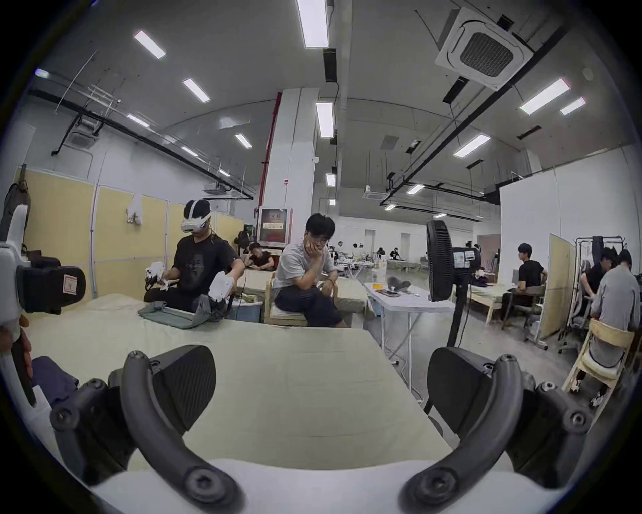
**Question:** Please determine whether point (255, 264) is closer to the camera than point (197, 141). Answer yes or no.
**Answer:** Yes

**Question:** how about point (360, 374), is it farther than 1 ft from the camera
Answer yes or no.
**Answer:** Yes

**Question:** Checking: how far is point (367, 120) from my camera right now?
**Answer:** Approximately 16.2 ft

